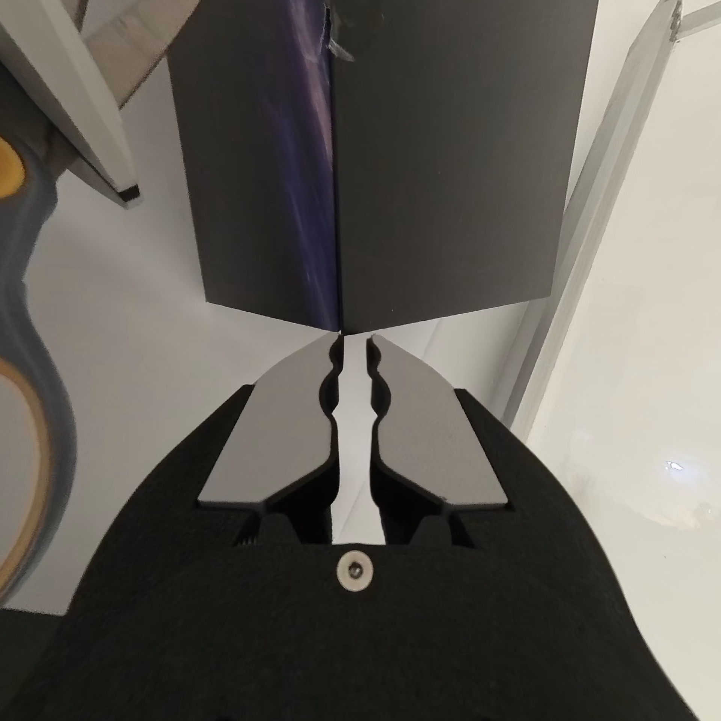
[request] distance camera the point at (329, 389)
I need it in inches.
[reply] roughly 3.8 in
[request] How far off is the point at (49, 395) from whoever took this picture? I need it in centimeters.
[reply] roughly 7.4 cm
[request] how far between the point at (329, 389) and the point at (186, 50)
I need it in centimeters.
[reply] roughly 26.8 cm
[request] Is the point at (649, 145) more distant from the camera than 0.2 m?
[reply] yes
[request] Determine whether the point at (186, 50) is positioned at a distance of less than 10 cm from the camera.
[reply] no
